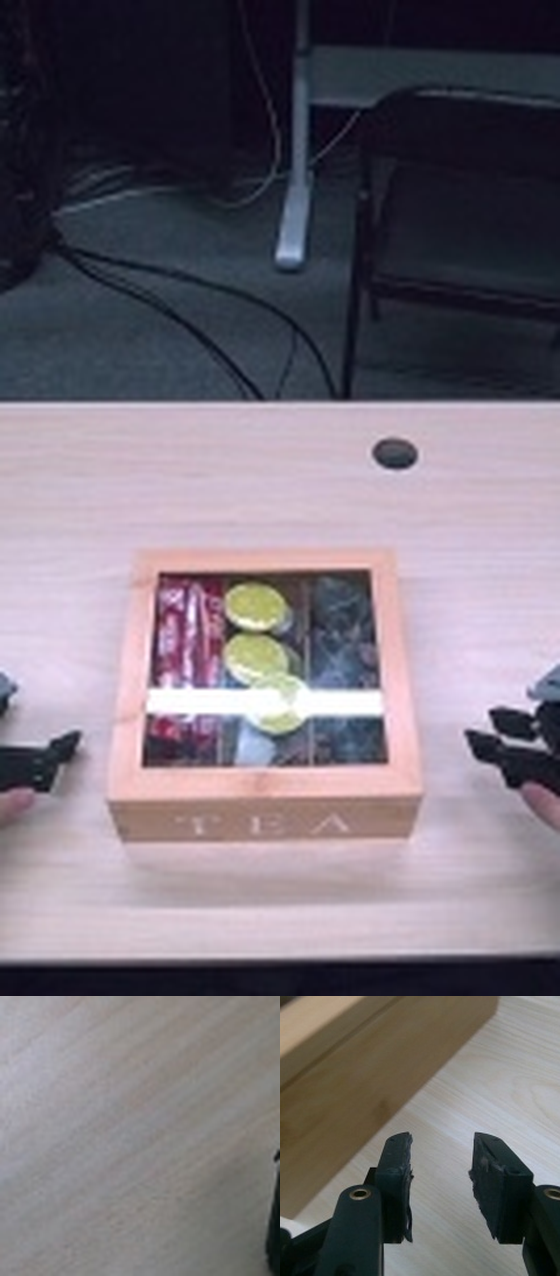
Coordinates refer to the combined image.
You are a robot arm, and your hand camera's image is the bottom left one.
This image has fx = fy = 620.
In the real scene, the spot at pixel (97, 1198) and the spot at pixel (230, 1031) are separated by 4.6 cm, point to point.
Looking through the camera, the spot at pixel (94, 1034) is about 12.4 cm away.
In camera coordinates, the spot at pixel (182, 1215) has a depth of 11.0 cm.
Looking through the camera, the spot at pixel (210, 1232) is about 11.0 cm away.
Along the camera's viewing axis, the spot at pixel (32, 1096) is 11.5 cm out.
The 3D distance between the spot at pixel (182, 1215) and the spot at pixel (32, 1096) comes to 3.4 cm.
